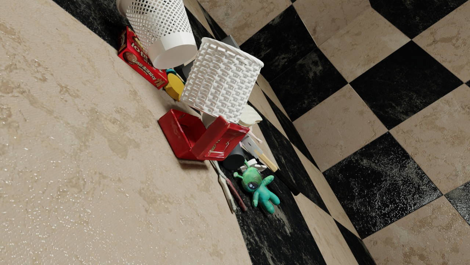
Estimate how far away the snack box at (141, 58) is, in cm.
98.0
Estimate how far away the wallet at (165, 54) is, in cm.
116.2
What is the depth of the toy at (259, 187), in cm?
109.3
